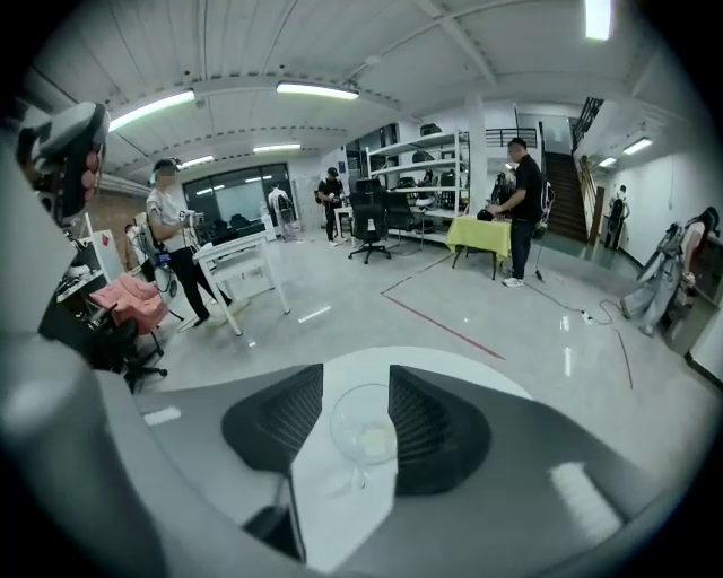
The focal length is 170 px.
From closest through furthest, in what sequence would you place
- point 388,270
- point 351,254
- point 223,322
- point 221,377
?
point 221,377 → point 223,322 → point 388,270 → point 351,254

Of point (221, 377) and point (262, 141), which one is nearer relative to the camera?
point (221, 377)

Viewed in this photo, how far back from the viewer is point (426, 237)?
2955 mm

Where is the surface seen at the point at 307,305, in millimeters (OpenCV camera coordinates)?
(-523, 199, 1687)

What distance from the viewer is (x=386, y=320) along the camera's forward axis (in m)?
1.39

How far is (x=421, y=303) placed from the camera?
153.7cm

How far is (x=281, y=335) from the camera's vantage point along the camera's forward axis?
131.8cm

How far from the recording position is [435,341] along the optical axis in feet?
3.71

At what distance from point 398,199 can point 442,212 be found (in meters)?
0.91

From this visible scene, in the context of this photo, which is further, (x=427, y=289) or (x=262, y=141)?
(x=262, y=141)

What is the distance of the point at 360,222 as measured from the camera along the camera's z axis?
2269 mm

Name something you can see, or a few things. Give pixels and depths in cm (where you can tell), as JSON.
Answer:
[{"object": "clear glass cup", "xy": [364, 425]}, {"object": "yellow-covered table", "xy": [479, 236], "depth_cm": 165.8}]

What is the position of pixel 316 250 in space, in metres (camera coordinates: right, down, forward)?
(-0.881, -0.743, 3.446)

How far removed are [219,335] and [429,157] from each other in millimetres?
3932

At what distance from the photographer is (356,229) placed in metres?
2.33

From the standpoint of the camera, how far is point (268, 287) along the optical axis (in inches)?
82.09

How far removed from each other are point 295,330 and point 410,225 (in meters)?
2.13

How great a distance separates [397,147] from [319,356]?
11.849ft
